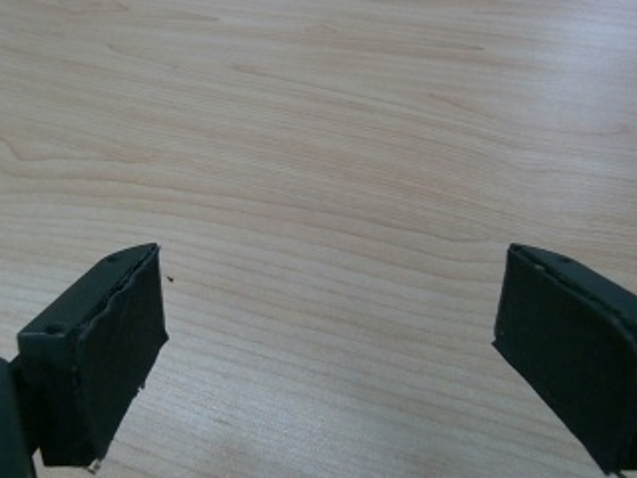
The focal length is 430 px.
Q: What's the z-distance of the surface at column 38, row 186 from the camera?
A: roughly 18.9 cm
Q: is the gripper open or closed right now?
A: open, with nothing between the fingers
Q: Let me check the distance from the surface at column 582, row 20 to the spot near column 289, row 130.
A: roughly 21.2 cm
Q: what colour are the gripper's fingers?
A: they're black, or a very dark shade close to it.
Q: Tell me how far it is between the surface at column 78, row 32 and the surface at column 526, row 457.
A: roughly 33.5 cm
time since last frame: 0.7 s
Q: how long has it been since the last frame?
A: 0.7 seconds
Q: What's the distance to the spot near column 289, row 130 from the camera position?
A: roughly 21.5 cm
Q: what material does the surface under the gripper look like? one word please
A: wood
